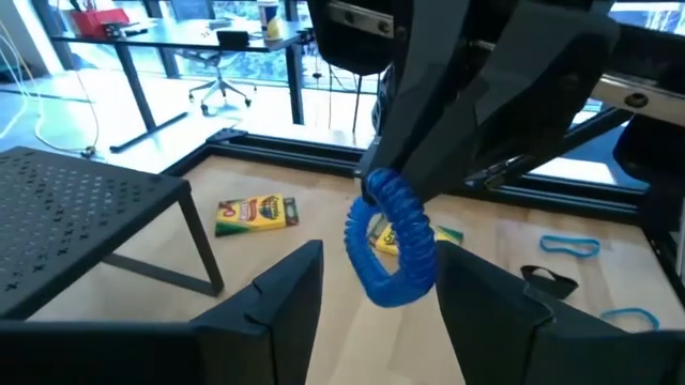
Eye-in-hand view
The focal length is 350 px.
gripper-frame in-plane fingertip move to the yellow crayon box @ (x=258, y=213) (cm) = left 13.9 / down 14.1
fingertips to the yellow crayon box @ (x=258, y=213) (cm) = 42.0
